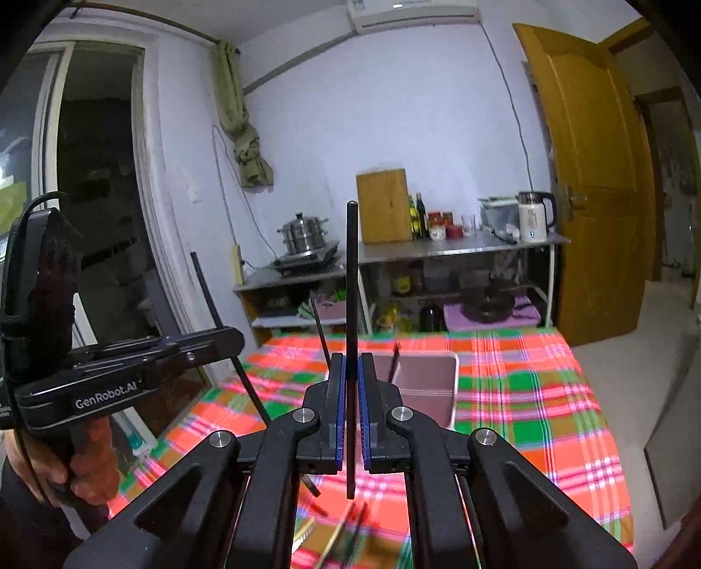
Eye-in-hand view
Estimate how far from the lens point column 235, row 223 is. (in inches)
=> Roughly 59.6 in from the viewpoint.
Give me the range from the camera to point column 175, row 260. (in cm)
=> Point column 175, row 260 sits about 115.6 cm away.
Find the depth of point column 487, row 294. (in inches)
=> I'd say 53.3 in.
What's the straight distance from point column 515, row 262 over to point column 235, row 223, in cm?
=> My estimate is 170.6 cm.
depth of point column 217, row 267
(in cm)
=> It's 137.3 cm away.
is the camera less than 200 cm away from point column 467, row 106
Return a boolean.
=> true
